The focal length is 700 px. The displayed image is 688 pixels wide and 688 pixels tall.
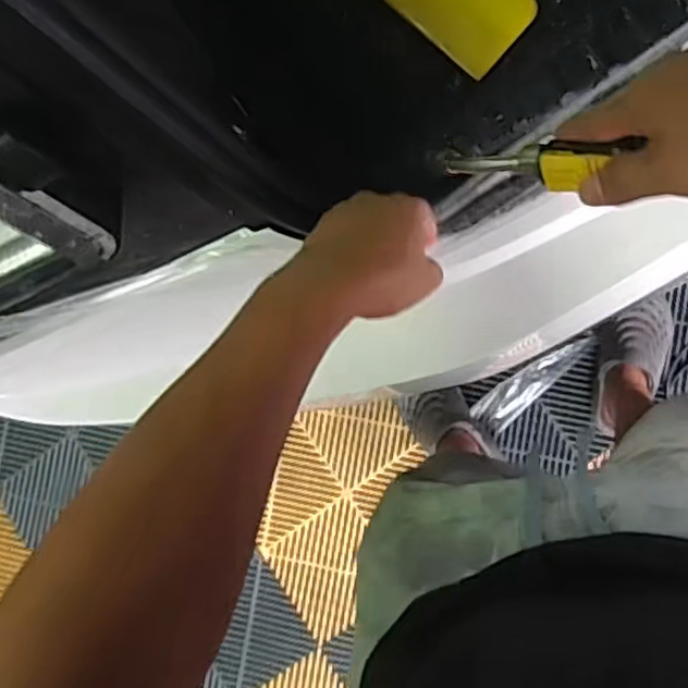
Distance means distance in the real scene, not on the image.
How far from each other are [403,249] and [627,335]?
816mm

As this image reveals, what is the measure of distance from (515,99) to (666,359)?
817 mm

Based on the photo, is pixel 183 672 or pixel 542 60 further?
pixel 542 60

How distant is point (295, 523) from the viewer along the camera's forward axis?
4.566 ft

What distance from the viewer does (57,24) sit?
1.122 feet

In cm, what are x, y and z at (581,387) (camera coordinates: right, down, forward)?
(42.0, 7.3, 120.8)

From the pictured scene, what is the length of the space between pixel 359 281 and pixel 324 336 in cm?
3.4

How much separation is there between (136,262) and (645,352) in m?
0.869

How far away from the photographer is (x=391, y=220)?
1.365 feet

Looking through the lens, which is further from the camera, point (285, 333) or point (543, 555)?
point (543, 555)

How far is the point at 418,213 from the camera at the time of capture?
44.0 centimetres

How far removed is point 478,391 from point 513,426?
0.084 metres

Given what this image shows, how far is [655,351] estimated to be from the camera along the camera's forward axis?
3.648ft

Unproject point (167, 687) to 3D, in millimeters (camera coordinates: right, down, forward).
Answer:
(-62, 126, 317)

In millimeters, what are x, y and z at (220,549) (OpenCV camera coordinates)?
(-48, 83, 338)

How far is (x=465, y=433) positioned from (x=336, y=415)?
261 millimetres

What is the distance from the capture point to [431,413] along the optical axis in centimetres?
120.8

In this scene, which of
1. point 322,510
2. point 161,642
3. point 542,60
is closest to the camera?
point 161,642

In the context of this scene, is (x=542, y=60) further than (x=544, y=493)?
No

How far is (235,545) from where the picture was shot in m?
0.348

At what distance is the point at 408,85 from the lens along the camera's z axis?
1.647 feet

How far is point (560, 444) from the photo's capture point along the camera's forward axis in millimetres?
1223

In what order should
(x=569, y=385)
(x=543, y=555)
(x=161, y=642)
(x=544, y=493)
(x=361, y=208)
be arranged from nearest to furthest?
(x=161, y=642) → (x=361, y=208) → (x=543, y=555) → (x=544, y=493) → (x=569, y=385)
